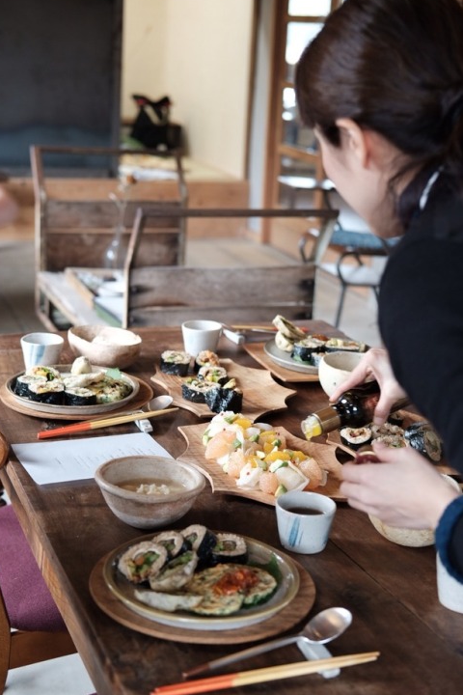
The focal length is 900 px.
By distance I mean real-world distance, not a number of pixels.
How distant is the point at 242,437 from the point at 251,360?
24.5 inches

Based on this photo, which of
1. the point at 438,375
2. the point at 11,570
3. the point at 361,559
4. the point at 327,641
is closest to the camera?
the point at 438,375

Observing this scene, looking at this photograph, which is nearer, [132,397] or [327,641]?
[327,641]

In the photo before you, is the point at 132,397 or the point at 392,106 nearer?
the point at 392,106

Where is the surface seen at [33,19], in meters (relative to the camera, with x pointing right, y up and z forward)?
(-1.45, 2.39, 6.56)

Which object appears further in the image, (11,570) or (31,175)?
(31,175)

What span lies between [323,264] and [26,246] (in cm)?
271

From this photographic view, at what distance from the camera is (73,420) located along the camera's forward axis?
5.42 ft

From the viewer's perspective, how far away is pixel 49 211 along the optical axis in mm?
4026

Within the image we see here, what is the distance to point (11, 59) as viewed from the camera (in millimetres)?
6594

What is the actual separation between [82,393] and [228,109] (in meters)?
6.69

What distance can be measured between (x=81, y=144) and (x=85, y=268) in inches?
123

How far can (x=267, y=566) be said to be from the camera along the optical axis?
1144 mm

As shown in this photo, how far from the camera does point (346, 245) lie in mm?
4564

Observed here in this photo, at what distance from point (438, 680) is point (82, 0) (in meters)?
6.45

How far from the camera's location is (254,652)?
98cm

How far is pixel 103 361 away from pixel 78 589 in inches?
33.4

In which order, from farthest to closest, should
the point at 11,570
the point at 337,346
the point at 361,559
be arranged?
the point at 337,346 → the point at 11,570 → the point at 361,559

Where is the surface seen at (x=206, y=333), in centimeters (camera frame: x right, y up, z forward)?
(-5, 3, 201)

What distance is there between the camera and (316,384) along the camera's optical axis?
1956mm

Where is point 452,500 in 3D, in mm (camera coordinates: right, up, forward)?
(247, -170, 1003)

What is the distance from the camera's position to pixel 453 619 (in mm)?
1098

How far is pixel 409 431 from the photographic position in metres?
1.55
